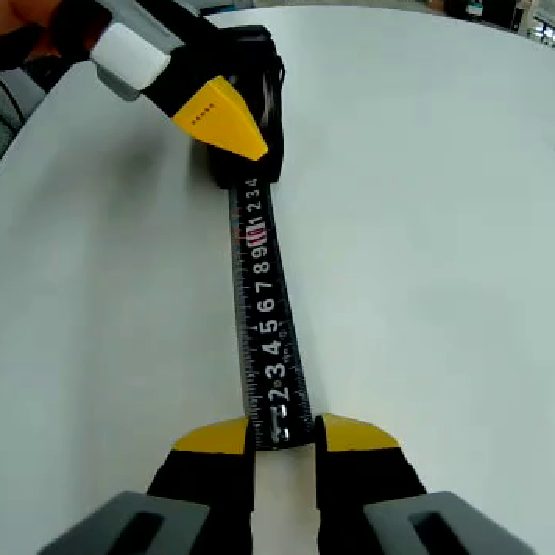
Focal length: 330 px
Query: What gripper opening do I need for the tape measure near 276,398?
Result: 2 cm
